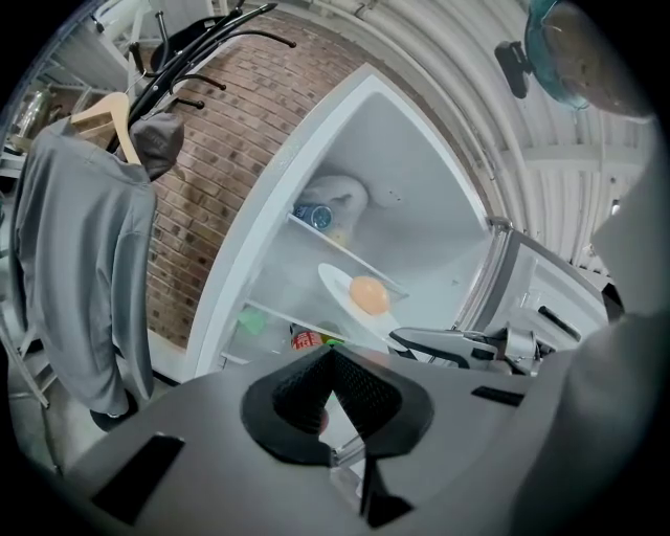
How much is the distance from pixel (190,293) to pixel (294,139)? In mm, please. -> 823 mm
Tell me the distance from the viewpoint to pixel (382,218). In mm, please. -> 568 mm
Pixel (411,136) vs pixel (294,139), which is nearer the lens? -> pixel (294,139)
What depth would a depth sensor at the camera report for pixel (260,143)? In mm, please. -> 547 mm
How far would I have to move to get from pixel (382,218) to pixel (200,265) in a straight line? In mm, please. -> 803 mm
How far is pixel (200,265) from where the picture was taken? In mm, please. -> 587 mm
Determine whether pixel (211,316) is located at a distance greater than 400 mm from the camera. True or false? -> false
